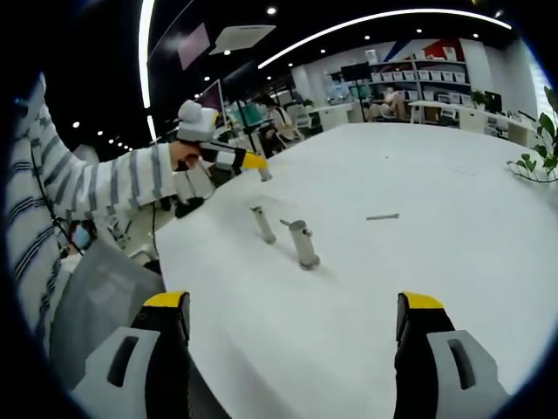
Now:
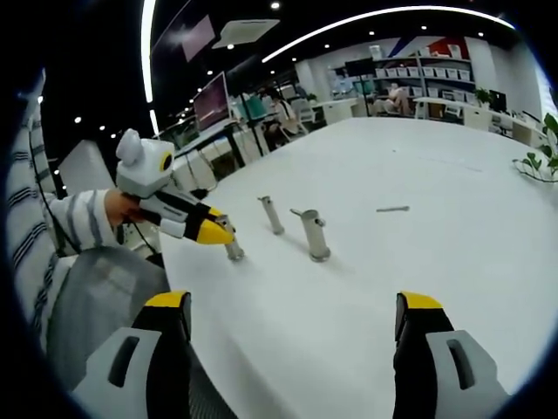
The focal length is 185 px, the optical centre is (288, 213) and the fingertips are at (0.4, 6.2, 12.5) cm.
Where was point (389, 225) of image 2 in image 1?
[379, 232]
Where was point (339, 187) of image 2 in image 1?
[330, 195]
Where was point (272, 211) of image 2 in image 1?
[263, 221]
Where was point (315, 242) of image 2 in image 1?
[303, 251]
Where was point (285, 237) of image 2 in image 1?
[276, 246]
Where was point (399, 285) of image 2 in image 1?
[393, 289]
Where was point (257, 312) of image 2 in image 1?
[250, 316]
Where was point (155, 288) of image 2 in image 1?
[153, 291]
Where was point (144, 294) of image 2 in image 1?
[142, 299]
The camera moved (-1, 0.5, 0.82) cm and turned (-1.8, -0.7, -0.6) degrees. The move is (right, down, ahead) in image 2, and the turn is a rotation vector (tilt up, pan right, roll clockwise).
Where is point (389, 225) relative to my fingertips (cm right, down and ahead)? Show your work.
Match in image 1: (379, 232)
Lens distortion: too large to triangulate
Depth by eye ≈ 22.8 cm
Right of the camera ≈ 14.0 cm
Down from the camera ≈ 1.6 cm
Offset = (right, down, depth) - fingertips = (14.0, 1.6, 22.8) - (0.4, 6.2, 12.5) = (13.6, -4.6, 10.3) cm
Would closing now pinch that exact spot? no
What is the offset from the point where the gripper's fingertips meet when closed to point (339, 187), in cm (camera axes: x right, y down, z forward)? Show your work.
Match in image 1: (330, 195)
Lens distortion: small
With the camera's turn undone = (330, 195) rotated by (1.8, 0.7, 0.6) degrees = (333, 190)
Shift in x = 333 - 339 = -6 px, too small to triangulate
Depth by eye ≈ 34.9 cm
Right of the camera ≈ 10.0 cm
Down from the camera ≈ -5.2 cm
Offset = (right, down, depth) - fingertips = (10.0, -5.2, 34.9) - (0.4, 6.2, 12.5) = (9.6, -11.4, 22.4) cm
Would closing now pinch that exact spot? no
